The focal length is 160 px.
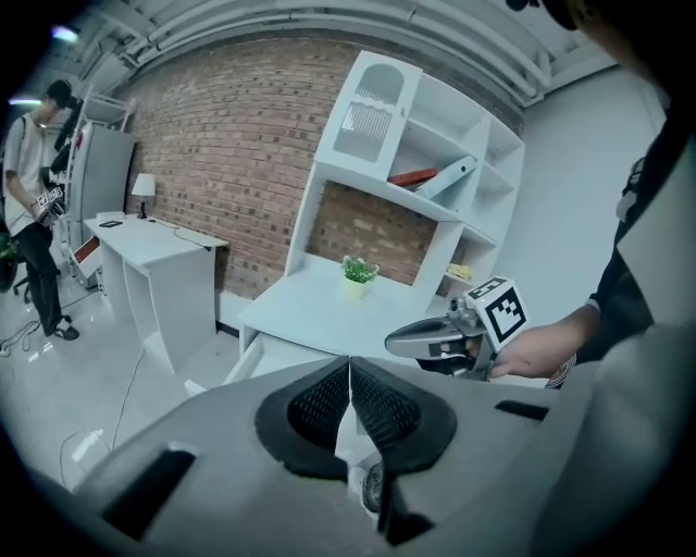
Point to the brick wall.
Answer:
(219, 143)

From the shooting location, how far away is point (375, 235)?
3.185 ft

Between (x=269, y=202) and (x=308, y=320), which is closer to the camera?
(x=308, y=320)

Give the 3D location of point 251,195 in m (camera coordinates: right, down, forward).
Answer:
(-0.603, -0.513, 0.884)

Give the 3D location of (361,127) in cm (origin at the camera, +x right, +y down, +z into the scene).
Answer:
(5.5, -60.8, 53.2)

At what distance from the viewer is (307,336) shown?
41.9 cm

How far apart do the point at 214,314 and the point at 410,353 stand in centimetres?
135.9

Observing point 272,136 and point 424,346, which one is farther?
point 272,136

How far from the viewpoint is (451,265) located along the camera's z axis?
0.793 m

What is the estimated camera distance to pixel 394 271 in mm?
1040

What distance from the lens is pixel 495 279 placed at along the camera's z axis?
0.646ft

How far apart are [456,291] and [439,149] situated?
81.4 centimetres

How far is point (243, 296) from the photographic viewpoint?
1.096 meters

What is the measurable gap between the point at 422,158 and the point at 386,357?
3.287 ft

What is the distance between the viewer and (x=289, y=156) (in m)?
0.819

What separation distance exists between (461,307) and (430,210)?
2.225ft

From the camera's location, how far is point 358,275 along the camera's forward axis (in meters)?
0.740

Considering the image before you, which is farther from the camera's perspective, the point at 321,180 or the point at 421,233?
the point at 421,233
